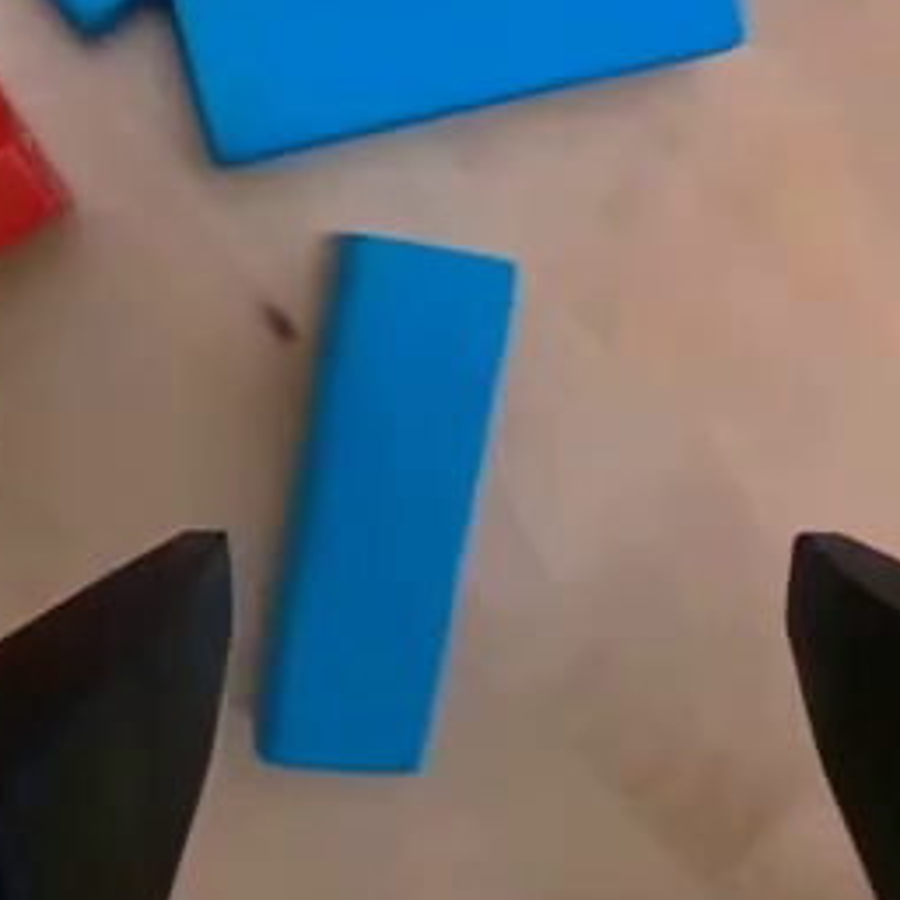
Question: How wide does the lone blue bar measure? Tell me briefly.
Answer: It measures about 26 millimeters.

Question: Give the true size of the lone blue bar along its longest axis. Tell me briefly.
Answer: Maybe 75 millimeters.

